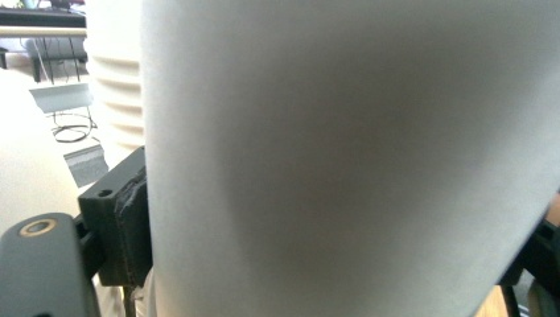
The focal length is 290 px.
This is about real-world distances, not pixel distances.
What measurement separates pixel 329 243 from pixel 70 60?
3964 millimetres

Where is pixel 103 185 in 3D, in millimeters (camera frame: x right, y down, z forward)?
(-44, 7, 72)

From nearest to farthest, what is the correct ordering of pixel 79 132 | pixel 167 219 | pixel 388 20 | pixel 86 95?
1. pixel 388 20
2. pixel 167 219
3. pixel 86 95
4. pixel 79 132

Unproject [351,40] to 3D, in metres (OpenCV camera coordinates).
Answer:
(0.010, -0.017, 0.040)

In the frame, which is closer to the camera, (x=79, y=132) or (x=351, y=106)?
(x=351, y=106)

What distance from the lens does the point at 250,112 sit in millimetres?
46

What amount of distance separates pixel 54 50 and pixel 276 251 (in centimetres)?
387.7

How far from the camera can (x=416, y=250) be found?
0.052 m

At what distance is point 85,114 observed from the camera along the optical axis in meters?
2.170

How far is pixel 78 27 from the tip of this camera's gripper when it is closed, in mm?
1201

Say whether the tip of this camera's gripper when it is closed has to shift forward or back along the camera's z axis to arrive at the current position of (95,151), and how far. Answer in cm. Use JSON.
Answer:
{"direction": "forward", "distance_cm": 165.0}

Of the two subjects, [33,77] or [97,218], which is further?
[33,77]

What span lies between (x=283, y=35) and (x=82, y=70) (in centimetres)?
390.5

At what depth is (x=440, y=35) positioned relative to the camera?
0.129 ft

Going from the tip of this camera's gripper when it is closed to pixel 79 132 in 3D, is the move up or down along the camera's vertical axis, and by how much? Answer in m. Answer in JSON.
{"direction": "up", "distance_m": 0.171}

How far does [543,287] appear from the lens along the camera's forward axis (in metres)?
0.066

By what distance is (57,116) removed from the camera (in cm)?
208.3

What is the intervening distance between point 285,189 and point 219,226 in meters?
0.016

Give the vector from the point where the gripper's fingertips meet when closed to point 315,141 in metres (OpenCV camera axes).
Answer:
(0.001, 0.002, -0.062)

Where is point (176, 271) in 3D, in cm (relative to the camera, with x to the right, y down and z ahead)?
(-2.4, 2.6, 6.6)

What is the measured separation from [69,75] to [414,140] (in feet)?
12.266

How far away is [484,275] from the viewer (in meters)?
0.060

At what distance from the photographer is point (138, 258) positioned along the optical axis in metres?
0.075

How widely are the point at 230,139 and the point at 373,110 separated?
0.076 feet

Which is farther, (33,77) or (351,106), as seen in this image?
(33,77)

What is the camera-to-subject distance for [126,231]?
7.1cm

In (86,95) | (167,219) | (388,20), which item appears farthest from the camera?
(86,95)
